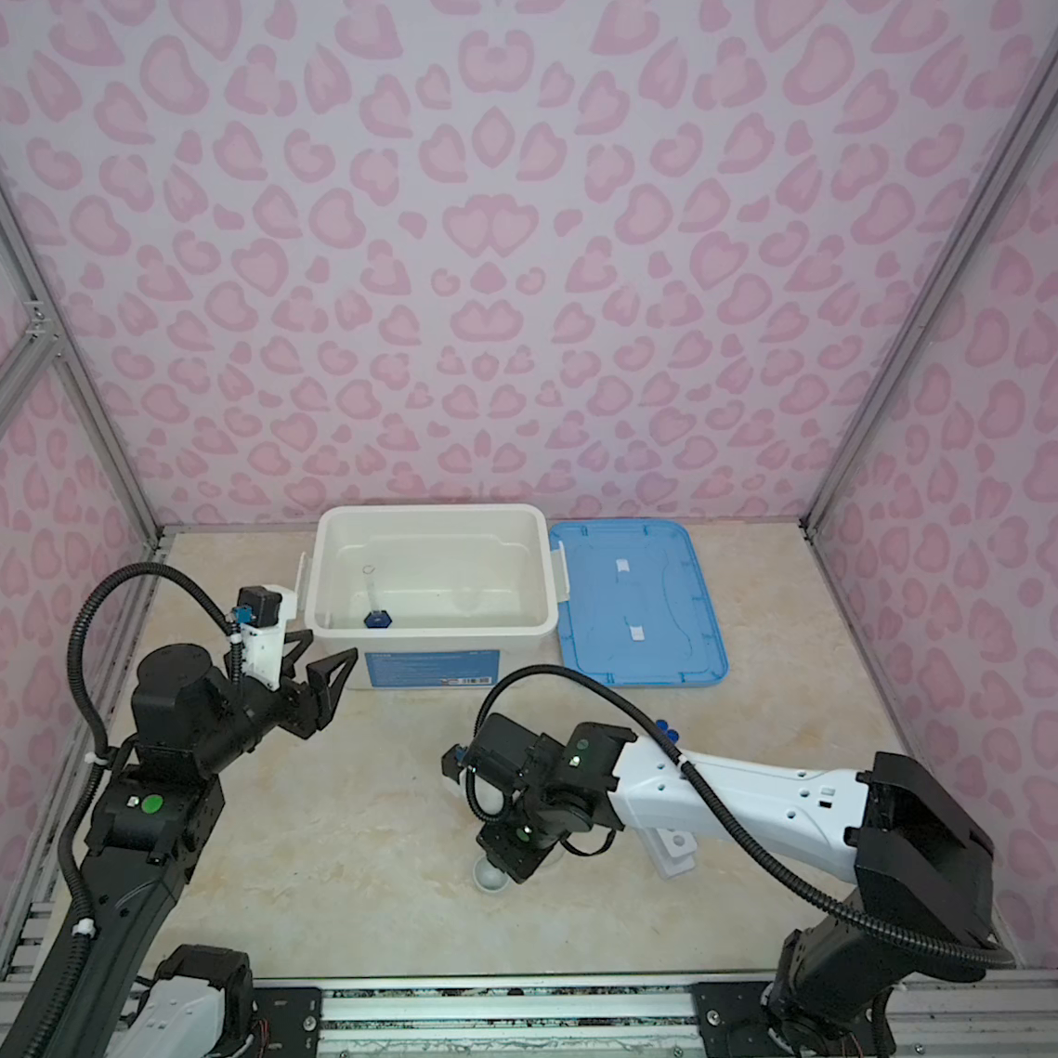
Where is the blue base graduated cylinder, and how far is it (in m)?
(376, 619), 1.089 m
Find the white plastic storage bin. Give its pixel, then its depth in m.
(437, 596), 1.125 m
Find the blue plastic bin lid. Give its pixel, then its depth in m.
(638, 610), 1.106 m
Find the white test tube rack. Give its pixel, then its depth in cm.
(674, 849), 82.6 cm
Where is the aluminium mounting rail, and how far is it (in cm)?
(426, 1034), 74.9 cm
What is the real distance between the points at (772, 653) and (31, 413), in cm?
111.7
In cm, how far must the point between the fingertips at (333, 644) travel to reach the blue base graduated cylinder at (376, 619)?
35.7
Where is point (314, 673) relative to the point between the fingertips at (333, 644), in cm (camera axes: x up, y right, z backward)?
-2.0, -0.3, 8.6
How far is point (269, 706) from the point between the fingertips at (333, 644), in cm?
11.6
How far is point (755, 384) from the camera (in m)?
1.06
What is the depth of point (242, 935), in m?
0.82
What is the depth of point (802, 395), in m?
1.07
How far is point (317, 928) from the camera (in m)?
0.82
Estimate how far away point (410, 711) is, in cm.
99.9
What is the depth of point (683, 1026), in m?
0.76
